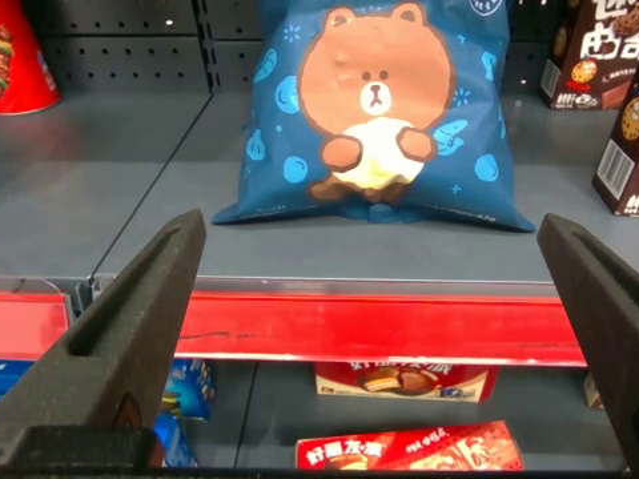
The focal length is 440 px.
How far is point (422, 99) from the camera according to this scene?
23.6 cm

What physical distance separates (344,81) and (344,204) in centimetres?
7.2

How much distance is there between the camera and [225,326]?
248 millimetres

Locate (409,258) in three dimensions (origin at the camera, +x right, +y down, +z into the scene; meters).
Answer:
(0.053, 0.011, 0.254)

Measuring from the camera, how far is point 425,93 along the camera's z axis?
0.24m

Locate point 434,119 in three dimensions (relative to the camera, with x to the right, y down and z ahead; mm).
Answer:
(64, -67, 237)

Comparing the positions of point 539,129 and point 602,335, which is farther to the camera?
point 539,129

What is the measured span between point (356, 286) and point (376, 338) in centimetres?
3.2

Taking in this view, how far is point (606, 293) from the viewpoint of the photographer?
8.8 centimetres

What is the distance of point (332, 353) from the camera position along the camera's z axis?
0.817 ft

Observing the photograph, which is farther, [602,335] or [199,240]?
[199,240]

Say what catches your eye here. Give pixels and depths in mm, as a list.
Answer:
- blue chips bag (373, 108): 237 mm

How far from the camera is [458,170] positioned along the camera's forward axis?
9.38 inches

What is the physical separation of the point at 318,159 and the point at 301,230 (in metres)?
0.06

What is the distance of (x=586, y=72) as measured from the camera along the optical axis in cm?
39.2

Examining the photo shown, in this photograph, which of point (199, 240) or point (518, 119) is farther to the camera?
point (518, 119)

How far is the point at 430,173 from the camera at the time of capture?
0.783ft

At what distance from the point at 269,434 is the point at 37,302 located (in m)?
0.43
